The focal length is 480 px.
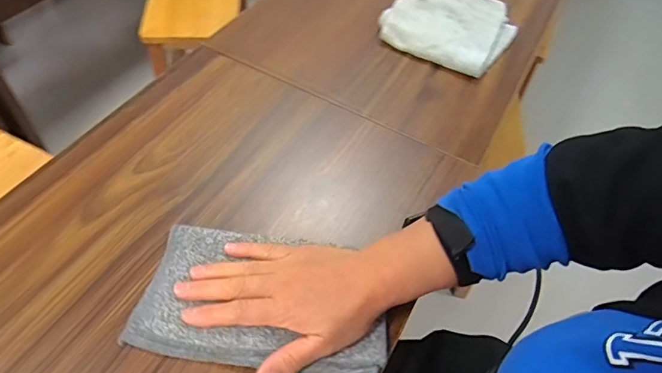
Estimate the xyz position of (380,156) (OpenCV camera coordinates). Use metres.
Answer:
(0.056, -0.034, 0.541)

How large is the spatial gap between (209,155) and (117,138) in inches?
4.26

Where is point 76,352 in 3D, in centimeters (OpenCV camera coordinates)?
(-20.7, 13.5, 39.4)

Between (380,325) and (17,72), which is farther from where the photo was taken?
(17,72)

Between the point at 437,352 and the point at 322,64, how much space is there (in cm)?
39.9

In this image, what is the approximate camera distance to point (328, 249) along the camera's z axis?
43.3 cm

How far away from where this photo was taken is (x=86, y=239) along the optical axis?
45.4cm

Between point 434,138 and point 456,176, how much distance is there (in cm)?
5.9

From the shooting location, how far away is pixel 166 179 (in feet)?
1.66

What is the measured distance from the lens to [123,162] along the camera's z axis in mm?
523

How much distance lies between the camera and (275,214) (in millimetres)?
503

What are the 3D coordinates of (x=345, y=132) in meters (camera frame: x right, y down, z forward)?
(0.018, -0.065, 0.566)

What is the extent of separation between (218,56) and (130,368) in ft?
1.33

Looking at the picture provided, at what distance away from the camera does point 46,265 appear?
435 mm

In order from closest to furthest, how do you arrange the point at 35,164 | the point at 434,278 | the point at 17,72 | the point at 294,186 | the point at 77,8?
the point at 434,278
the point at 294,186
the point at 35,164
the point at 17,72
the point at 77,8

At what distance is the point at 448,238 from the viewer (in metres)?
0.38

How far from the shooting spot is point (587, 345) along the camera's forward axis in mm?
261

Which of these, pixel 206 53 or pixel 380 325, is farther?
pixel 206 53

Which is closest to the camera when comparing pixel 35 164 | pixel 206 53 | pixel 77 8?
pixel 206 53

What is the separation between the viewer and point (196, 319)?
403 mm

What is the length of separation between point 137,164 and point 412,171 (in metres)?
0.30

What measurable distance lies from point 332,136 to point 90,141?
27.3 centimetres

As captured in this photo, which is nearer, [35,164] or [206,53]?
[206,53]
